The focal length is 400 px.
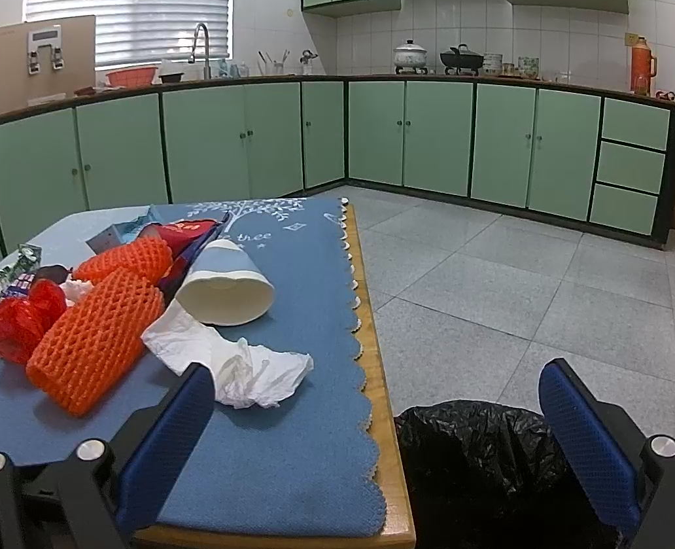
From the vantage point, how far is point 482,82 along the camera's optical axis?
2.00 meters

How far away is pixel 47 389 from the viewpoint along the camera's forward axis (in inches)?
8.48

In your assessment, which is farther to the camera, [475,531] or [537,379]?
[537,379]

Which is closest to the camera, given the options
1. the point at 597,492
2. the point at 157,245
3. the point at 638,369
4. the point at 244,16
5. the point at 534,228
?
the point at 597,492

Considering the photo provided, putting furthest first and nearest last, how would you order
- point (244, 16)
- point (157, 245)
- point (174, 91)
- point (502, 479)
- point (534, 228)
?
point (244, 16), point (534, 228), point (174, 91), point (502, 479), point (157, 245)

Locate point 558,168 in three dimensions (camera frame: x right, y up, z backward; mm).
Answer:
(1198, 570, -1902)

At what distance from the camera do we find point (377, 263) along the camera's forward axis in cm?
168.5

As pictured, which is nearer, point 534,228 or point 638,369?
point 638,369

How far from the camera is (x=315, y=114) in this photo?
2.48 m

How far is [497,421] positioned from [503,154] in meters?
1.98

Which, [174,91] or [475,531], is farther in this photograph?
[174,91]

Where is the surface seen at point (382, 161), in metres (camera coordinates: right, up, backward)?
(0.300, 0.768, -2.664)

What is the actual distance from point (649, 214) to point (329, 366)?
2153 mm

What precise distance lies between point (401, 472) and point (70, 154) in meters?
1.82

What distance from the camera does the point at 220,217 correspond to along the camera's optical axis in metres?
0.60

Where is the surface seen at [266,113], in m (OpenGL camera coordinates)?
(-0.427, 0.923, -2.180)

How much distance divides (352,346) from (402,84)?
7.918 ft

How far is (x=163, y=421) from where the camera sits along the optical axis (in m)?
0.09

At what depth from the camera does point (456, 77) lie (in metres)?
2.09

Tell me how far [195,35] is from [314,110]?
3.052 ft

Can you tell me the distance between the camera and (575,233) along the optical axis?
6.266 feet

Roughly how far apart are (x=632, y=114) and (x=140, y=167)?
96.74 inches

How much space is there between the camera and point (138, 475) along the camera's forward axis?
0.07 meters
